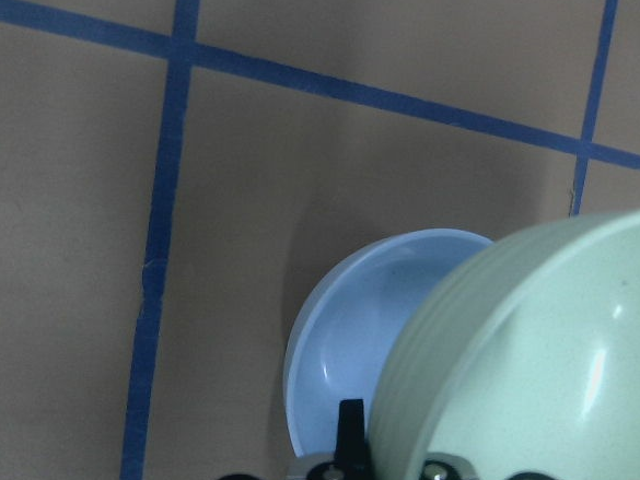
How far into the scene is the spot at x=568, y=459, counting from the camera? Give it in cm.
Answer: roughly 16.6 cm
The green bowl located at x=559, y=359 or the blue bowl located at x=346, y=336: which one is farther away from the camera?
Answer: the blue bowl
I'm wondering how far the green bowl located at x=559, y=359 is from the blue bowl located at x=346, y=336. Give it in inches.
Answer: roughly 4.5 in
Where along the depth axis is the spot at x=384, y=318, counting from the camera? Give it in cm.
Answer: roughly 26.1 cm
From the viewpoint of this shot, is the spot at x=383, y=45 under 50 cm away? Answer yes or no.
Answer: yes
